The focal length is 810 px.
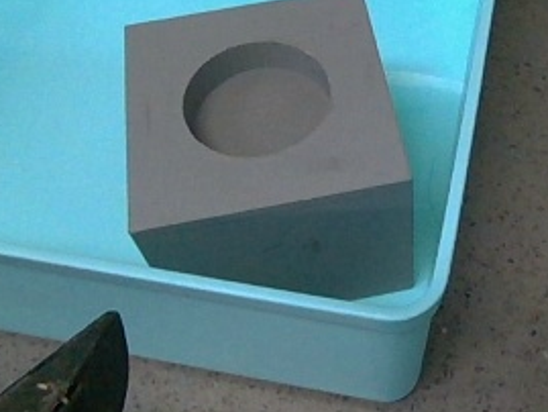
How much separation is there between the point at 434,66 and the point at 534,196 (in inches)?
3.29

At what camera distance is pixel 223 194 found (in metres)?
0.255

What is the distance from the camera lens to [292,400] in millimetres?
303

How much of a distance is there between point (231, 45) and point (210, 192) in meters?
0.062

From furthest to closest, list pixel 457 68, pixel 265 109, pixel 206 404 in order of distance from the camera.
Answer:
pixel 457 68 > pixel 206 404 > pixel 265 109

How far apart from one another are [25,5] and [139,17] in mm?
64

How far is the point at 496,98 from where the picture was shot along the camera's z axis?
1.187 ft

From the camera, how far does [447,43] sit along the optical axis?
38.2 centimetres

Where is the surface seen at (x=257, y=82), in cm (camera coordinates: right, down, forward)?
(-0.5, -4.4, 29.2)

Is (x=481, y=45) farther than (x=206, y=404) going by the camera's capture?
No

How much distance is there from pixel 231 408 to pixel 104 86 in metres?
0.172

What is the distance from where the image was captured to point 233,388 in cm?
30.9

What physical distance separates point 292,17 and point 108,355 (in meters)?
0.215

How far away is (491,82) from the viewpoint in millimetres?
366

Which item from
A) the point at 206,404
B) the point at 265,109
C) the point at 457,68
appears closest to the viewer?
the point at 265,109

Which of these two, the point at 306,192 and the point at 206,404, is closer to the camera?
the point at 306,192

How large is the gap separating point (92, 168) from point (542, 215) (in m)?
0.197

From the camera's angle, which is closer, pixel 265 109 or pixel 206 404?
pixel 265 109

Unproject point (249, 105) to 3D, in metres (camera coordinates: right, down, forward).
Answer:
(-0.008, -0.036, 0.287)

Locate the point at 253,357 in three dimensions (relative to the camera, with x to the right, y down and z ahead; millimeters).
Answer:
(-6, 50, 275)

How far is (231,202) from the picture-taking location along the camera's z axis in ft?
0.829

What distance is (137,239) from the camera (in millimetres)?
256

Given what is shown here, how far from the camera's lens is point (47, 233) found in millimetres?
357
